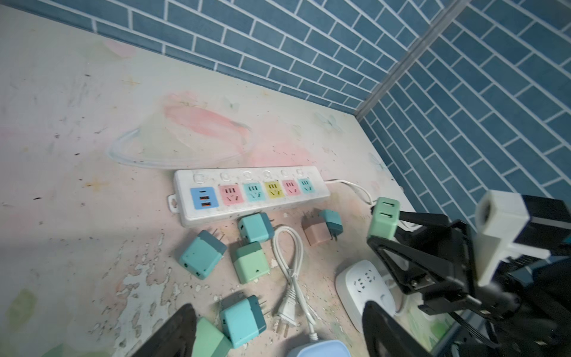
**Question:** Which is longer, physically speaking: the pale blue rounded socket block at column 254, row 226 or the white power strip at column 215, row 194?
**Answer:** white power strip

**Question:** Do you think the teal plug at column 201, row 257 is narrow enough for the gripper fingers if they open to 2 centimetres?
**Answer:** no

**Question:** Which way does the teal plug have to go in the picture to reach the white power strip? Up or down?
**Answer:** up

